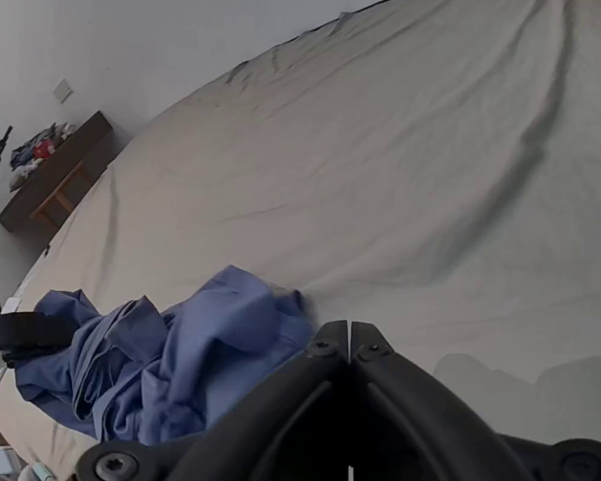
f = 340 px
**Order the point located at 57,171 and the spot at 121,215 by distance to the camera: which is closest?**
The spot at 121,215

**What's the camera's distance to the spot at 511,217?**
22.0 centimetres

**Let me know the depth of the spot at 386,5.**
92.7 centimetres

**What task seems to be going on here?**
Probably handling or folding the blue cloth

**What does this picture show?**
A black gripper is over a large pale cloth-covered surface with a crumpled blue cloth on it, and a dark wooden piece of furniture with things piled on top stands by the wall in the background.

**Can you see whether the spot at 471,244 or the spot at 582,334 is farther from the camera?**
The spot at 471,244

